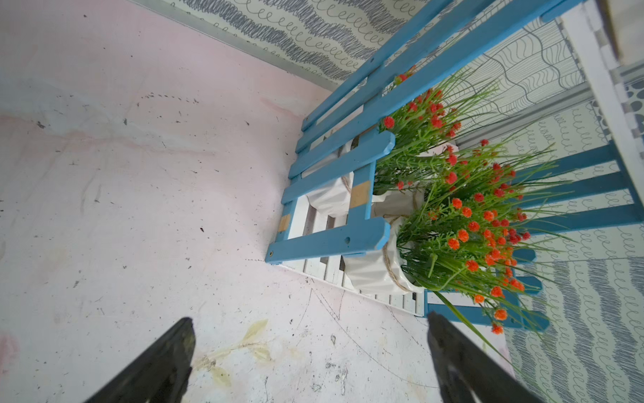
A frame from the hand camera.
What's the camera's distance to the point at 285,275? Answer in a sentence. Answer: Seen from the camera, the point at 285,275 lies at a depth of 28.8 centimeters.
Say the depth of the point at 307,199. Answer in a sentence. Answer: The camera is separated from the point at 307,199 by 31.1 centimeters.
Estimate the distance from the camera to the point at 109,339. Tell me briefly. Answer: The depth of the point at 109,339 is 18.4 centimeters.
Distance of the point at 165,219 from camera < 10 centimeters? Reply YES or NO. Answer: NO
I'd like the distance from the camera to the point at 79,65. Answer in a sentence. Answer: The distance from the camera to the point at 79,65 is 21.0 centimeters.
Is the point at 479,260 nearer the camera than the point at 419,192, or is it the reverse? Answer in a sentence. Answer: Out of the point at 479,260 and the point at 419,192, closest to the camera is the point at 479,260.
